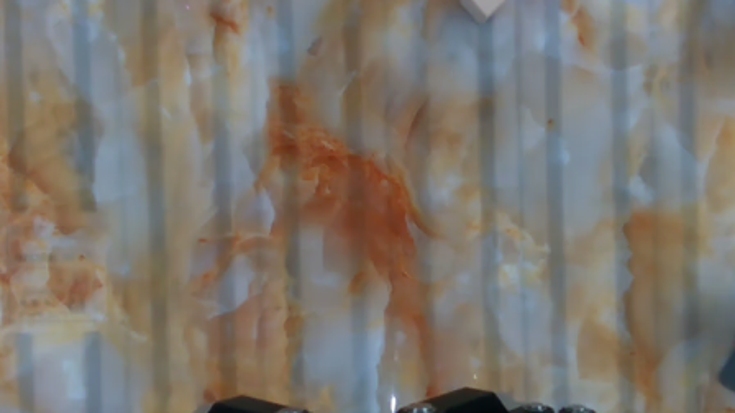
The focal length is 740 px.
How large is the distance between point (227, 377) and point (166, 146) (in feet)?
0.475

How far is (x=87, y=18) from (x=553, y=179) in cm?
29.6

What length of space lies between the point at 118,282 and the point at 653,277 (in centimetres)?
32.5

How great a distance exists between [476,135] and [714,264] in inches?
6.51

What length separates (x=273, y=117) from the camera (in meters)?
0.446

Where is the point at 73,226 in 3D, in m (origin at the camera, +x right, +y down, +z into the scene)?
(-0.177, 0.012, 0.445)

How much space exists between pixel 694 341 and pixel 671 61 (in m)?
0.171

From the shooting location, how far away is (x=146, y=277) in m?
0.447

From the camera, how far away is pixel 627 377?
1.494 ft

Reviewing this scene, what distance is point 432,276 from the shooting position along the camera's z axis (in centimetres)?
45.2

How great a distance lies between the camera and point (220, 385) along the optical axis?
0.450 metres

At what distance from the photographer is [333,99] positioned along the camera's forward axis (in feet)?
1.468

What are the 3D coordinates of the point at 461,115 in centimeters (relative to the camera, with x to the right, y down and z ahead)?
(5.7, -5.5, 45.0)

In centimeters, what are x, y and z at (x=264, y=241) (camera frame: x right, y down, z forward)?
(-6.2, 2.1, 44.8)

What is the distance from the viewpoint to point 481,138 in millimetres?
451

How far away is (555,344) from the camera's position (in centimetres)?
45.4

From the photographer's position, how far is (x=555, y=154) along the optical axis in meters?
0.452

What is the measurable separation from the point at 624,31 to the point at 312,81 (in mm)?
191
